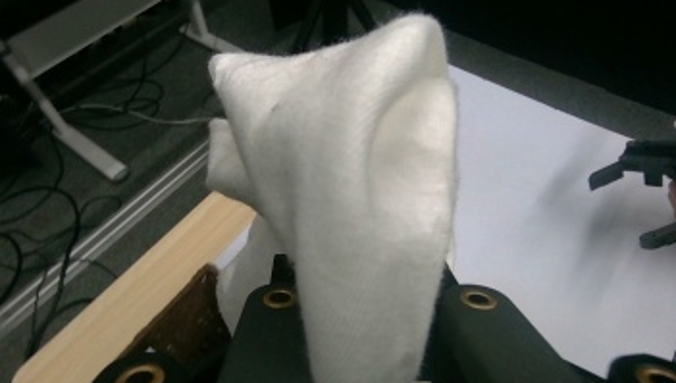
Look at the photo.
Please identify which of point column 147, row 241 and the fabric @ column 361, row 214 is nearest the camera.
=> The fabric @ column 361, row 214
how far away is the fabric @ column 361, row 214 from point column 87, row 220
Answer in centimeters.
=> About 159 cm
Could you estimate how much farther point column 112, row 76 is from the camera than point column 87, row 220? Answer in centimeters.
=> About 42 cm
